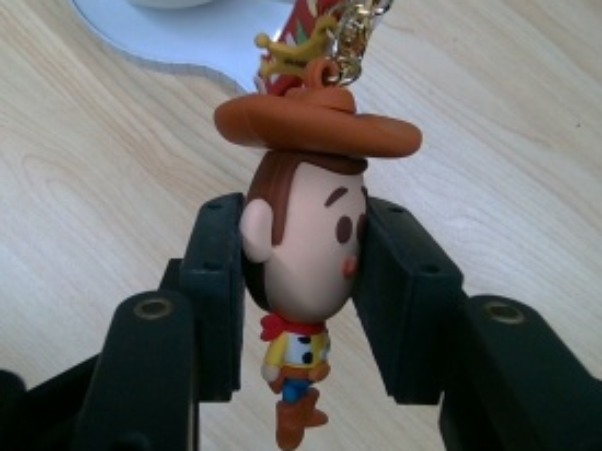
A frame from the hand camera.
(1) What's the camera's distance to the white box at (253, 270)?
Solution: not visible
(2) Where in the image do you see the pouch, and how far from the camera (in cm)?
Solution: not in this picture
